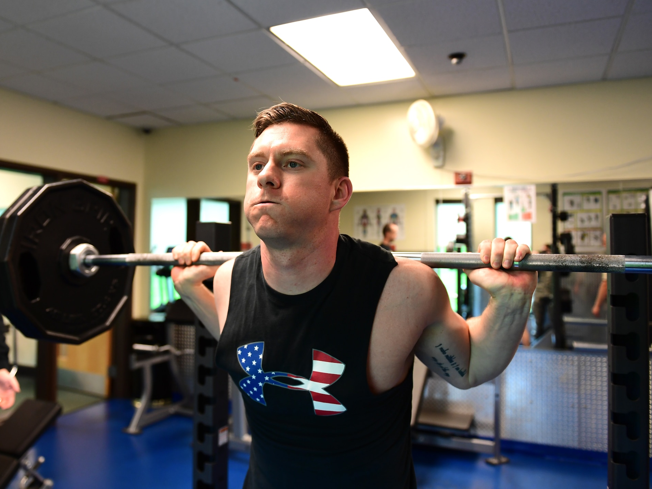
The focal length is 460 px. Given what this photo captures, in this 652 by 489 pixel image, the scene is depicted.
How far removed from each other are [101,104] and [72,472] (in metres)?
2.81

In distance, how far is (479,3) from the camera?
7.32 ft

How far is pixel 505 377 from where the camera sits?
132 inches

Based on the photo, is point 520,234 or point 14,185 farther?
point 14,185

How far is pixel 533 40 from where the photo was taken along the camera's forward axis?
2.63m

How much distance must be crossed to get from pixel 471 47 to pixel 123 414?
4032mm

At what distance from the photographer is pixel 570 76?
315 centimetres

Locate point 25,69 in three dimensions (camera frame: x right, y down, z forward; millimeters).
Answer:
(-2035, -1182, 3136)

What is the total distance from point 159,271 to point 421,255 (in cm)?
93

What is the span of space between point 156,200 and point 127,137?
670 mm

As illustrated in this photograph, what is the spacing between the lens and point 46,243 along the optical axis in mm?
1352

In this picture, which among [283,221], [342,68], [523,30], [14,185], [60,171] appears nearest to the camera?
[283,221]

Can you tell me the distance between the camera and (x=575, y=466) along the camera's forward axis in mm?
3098

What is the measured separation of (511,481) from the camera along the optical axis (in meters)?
2.90

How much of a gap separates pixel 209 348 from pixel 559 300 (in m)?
2.76

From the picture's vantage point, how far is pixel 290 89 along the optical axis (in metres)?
3.49

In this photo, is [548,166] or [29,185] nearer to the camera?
[548,166]

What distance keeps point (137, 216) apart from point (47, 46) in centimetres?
217

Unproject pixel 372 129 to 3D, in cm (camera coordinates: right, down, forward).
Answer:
(38, -95, 386)

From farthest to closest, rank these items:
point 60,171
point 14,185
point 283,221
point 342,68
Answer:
point 14,185 → point 60,171 → point 342,68 → point 283,221

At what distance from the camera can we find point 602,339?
3655 mm

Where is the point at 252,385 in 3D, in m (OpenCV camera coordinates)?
(-0.17, 0.32, 1.05)
